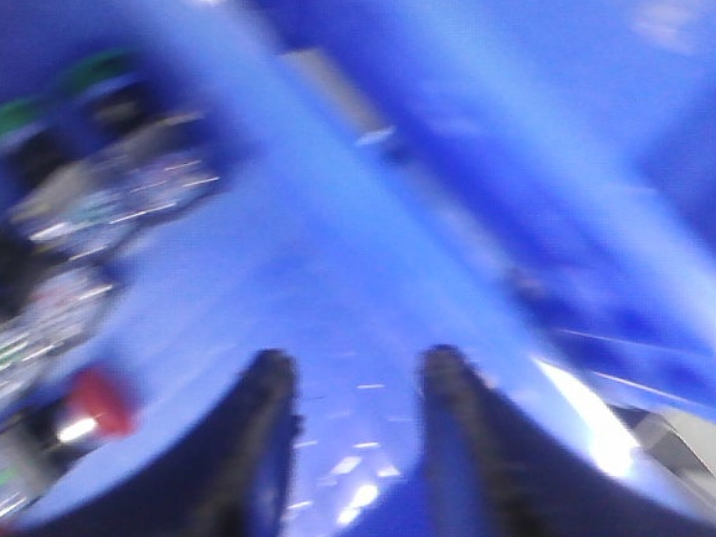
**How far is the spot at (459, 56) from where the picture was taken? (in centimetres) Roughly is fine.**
approx. 17 cm

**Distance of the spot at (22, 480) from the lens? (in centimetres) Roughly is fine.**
approx. 27 cm

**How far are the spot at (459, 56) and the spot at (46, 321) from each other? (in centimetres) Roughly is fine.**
approx. 20 cm

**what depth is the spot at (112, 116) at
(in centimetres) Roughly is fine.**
approx. 26 cm

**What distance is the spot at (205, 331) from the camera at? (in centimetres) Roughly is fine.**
approx. 30 cm

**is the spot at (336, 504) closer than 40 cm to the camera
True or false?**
true

